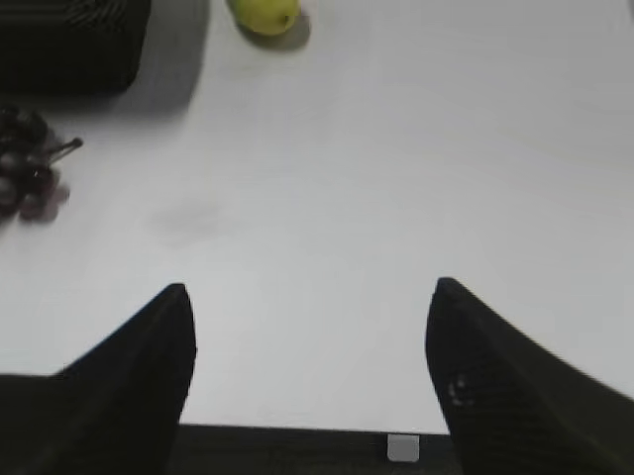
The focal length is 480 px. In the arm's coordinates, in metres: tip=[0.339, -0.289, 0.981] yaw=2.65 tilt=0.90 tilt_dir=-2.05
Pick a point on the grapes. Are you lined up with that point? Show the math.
Grapes: at (28, 173)
Spot straight below the gripper: (316, 407)
Error right in the picture ≈ -0.197 m
Error up in the picture ≈ 0.153 m
Picture right, in the arm's axes = (cos(yaw), sin(yaw)) = (cos(2.65), sin(2.65)) = (-0.882, 0.472)
Picture up, in the arm's axes = (-sin(yaw), cos(yaw)) = (-0.472, -0.882)
Move = error right × picture right + error up × picture up = -0.197 × (-0.882, 0.472) + 0.153 × (-0.472, -0.882) = (0.102, -0.228) m
Goal = tip + move = (0.339, -0.289) + (0.102, -0.228) = (0.441, -0.517) m
Distance to move = √(0.102² + (-0.228)²) = 0.250 m
Lined up (within 0.02 m)? 0.250 ≥ 0.02, so no
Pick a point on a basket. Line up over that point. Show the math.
Basket: at (68, 44)
Spot straight below the gripper: (316, 407)
Error right in the picture ≈ -0.164 m
Error up in the picture ≈ 0.228 m
Picture right, in the arm's axes = (cos(yaw), sin(yaw)) = (cos(2.65), sin(2.65)) = (-0.882, 0.472)
Picture up, in the arm's axes = (-sin(yaw), cos(yaw)) = (-0.472, -0.882)
Move = error right × picture right + error up × picture up = -0.164 × (-0.882, 0.472) + 0.228 × (-0.472, -0.882) = (0.037, -0.279) m
Goal = tip + move = (0.339, -0.289) + (0.037, -0.279) = (0.376, -0.568) m
Distance to move = √(0.037² + (-0.279)²) = 0.281 m
Already lined up (within 0.02 m)? 0.281 ≥ 0.02, so no
